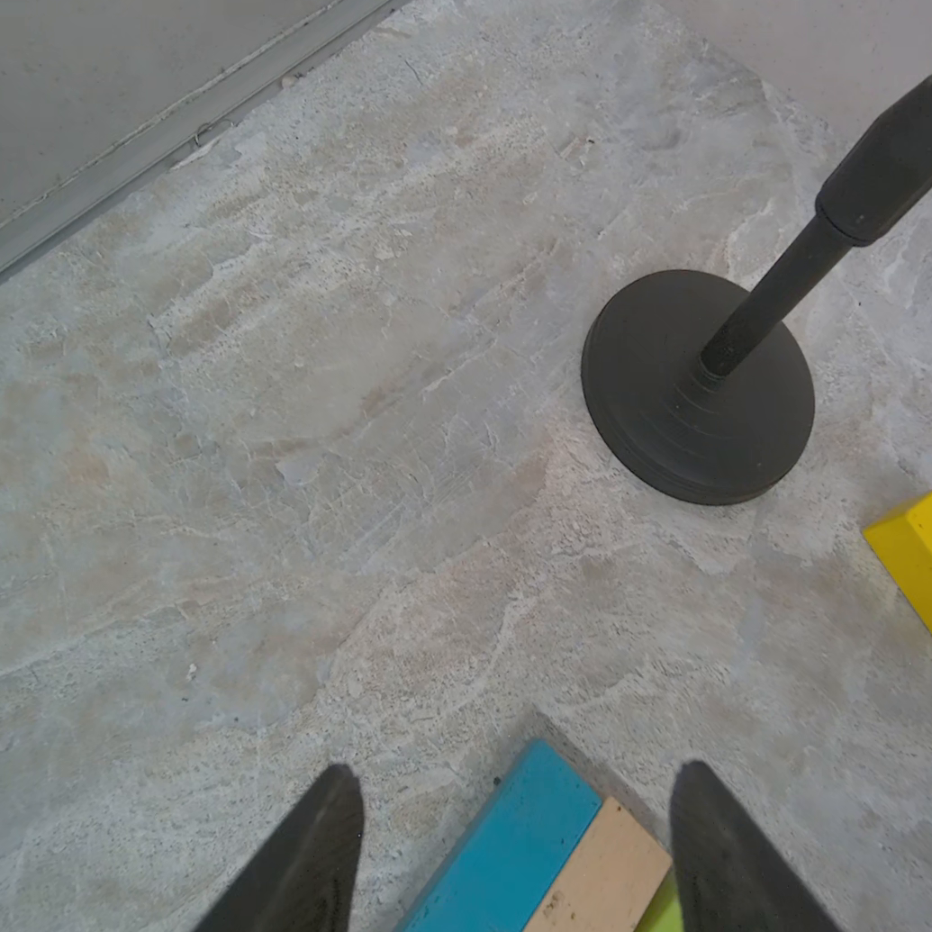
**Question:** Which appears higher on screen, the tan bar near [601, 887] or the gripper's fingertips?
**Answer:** The gripper's fingertips.

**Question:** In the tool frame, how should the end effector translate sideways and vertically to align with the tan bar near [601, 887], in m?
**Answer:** 0.027 metres to the right / 0.121 metres down.

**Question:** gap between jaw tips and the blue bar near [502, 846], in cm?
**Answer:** About 12.4 centimetres.

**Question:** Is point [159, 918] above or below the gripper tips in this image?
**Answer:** Below.

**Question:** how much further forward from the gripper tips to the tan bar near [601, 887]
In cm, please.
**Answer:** About 5.1 centimetres.

